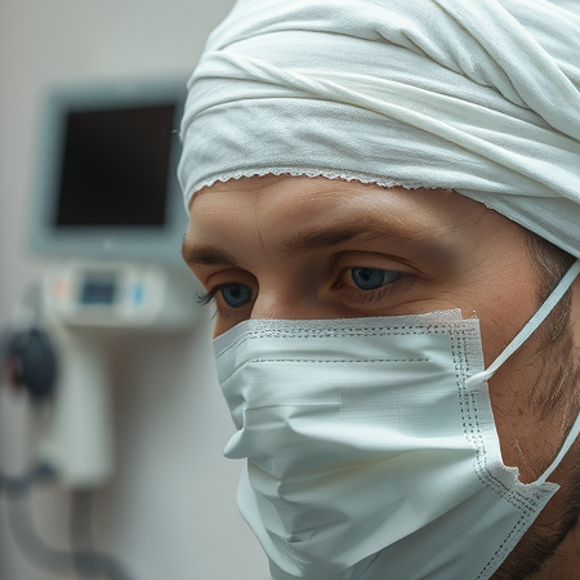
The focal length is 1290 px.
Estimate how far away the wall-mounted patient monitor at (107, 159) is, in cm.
237.7
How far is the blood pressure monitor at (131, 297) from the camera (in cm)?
235.7
